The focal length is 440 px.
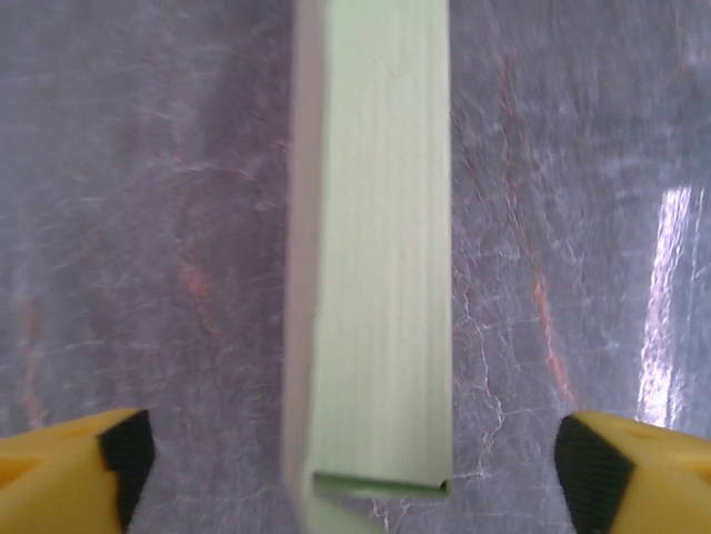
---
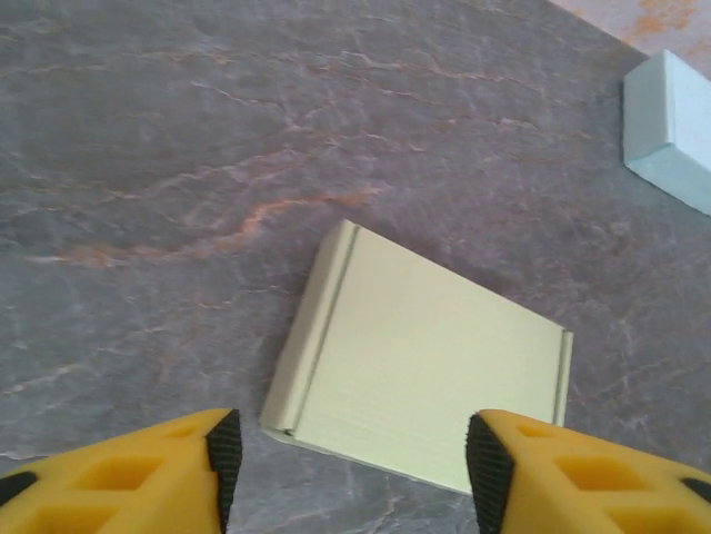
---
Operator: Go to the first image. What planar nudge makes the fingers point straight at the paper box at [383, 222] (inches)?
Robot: Move 0.3 in right and 1.4 in up to align with the paper box at [383, 222].
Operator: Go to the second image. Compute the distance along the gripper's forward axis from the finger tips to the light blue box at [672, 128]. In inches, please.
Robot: Around 12.3 in to go.
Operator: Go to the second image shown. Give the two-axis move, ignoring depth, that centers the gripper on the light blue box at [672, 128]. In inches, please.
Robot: The move is 10.4 in right and 0.8 in up.
